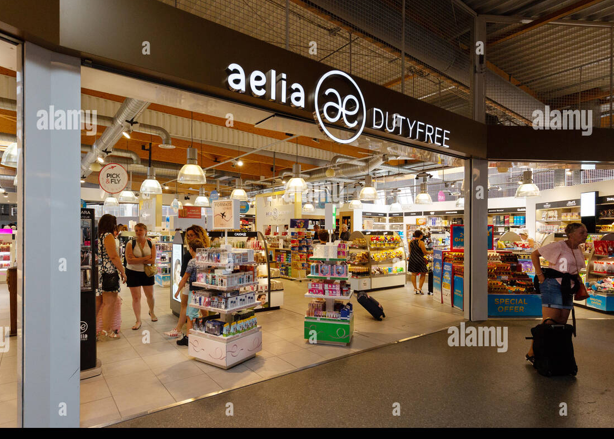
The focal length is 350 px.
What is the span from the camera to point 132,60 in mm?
2825

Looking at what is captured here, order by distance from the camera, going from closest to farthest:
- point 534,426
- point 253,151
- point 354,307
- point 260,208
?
point 534,426
point 354,307
point 253,151
point 260,208

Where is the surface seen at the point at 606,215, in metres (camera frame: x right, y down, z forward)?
(8.75, -0.10, 10.00)

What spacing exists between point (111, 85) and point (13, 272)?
4417 mm

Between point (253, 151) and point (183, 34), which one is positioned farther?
point (253, 151)

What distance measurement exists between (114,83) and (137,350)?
357 centimetres

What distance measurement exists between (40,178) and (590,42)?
861cm

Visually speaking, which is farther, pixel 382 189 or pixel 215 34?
pixel 382 189

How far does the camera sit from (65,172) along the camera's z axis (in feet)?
8.71

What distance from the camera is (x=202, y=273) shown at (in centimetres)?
470

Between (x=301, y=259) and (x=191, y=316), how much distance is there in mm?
7199

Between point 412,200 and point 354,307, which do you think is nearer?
point 354,307

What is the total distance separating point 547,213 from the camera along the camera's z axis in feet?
40.9

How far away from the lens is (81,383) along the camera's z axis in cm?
384

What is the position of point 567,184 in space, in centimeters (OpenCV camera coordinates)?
(939, -125, 1237)

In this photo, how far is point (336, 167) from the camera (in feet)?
38.2

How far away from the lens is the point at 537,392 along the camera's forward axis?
366 cm

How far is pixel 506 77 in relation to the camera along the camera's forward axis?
294 inches

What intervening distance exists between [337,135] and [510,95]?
204 inches

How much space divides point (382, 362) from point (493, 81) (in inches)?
231

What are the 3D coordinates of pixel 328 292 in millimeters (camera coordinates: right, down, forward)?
(340, 1121, 5327)

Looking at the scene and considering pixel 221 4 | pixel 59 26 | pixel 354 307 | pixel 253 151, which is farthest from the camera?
pixel 253 151

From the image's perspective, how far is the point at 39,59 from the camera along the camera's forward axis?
8.37 feet
